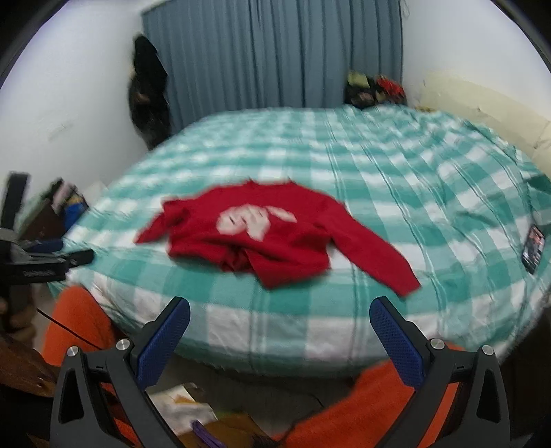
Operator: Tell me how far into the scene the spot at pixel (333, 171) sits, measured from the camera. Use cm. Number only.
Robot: 67.0
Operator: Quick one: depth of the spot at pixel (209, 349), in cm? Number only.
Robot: 32.1
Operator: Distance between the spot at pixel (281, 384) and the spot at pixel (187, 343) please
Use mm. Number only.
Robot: 457
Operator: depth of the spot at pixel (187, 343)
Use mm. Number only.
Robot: 326
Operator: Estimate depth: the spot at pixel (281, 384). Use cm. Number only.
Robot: 60.8
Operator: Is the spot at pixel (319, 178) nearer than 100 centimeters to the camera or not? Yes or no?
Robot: Yes
